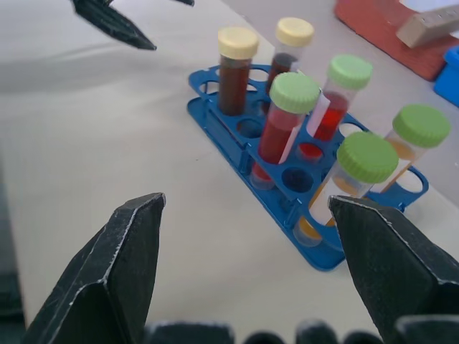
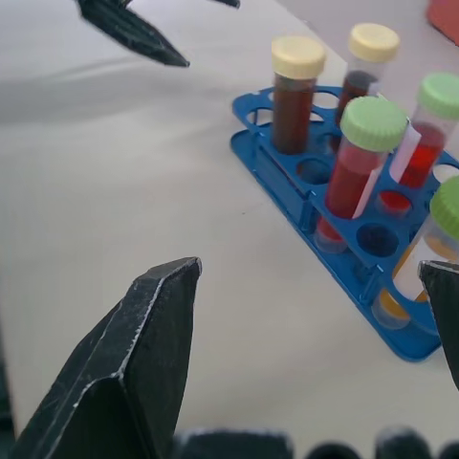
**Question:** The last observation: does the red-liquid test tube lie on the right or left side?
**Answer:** right

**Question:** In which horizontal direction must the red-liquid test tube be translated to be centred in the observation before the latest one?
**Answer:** left

